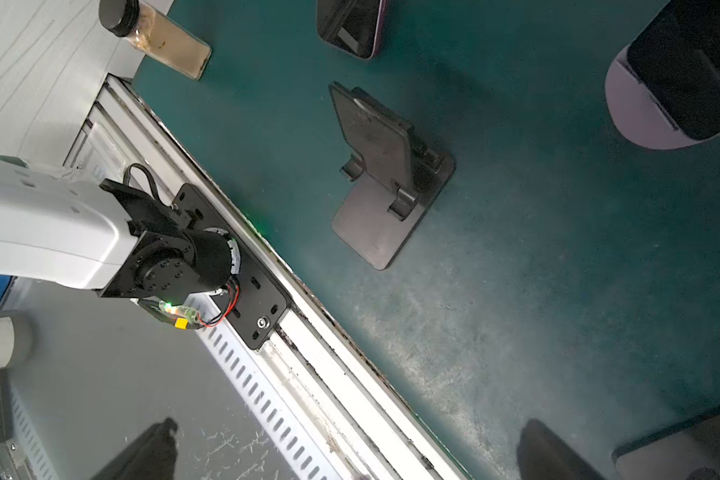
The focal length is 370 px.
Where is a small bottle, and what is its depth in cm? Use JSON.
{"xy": [130, 17], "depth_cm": 36.2}
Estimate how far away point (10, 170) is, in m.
0.21
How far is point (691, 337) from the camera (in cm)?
25.3
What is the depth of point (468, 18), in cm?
32.7
